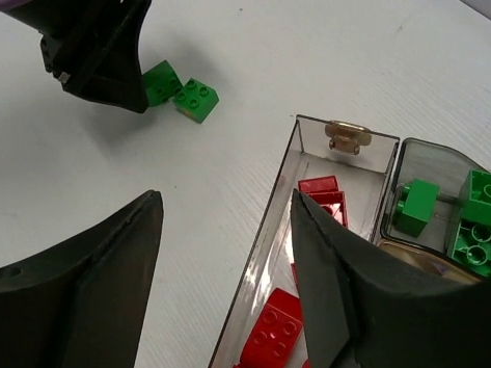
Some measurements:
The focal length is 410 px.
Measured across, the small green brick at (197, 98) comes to three centimetres.
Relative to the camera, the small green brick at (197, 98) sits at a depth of forty centimetres.
